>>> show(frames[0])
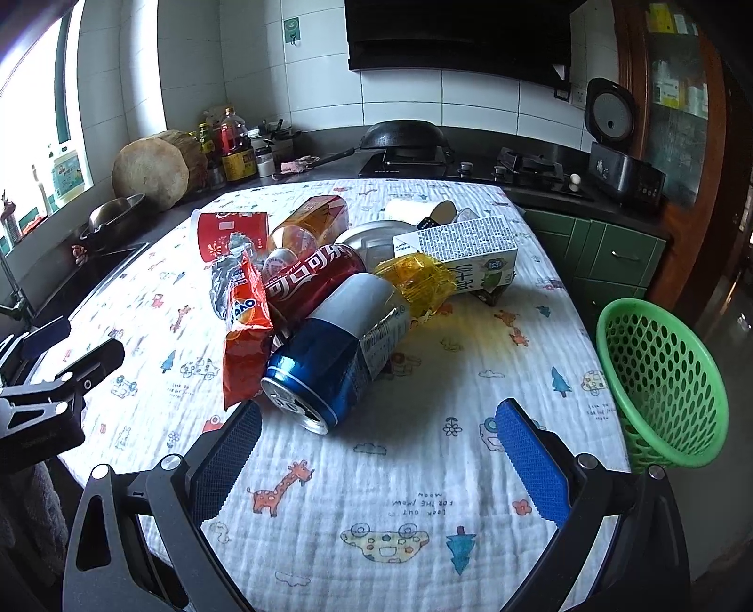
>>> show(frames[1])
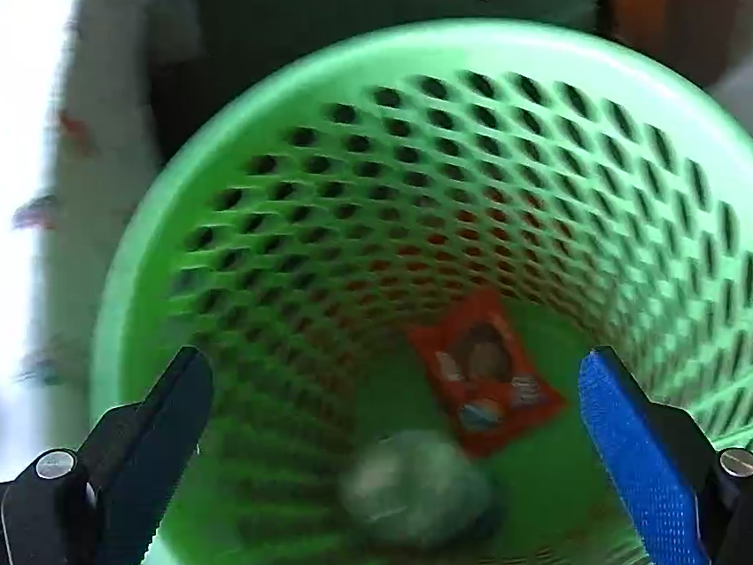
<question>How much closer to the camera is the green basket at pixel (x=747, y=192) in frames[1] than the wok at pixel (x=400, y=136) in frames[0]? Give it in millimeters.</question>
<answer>620</answer>
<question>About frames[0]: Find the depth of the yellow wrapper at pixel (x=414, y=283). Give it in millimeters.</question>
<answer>213</answer>
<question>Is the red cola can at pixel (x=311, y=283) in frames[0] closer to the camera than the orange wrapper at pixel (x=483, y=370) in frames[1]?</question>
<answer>Yes.</answer>
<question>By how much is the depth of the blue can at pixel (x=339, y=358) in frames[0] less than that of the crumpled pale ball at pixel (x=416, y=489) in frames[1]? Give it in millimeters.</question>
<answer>104</answer>
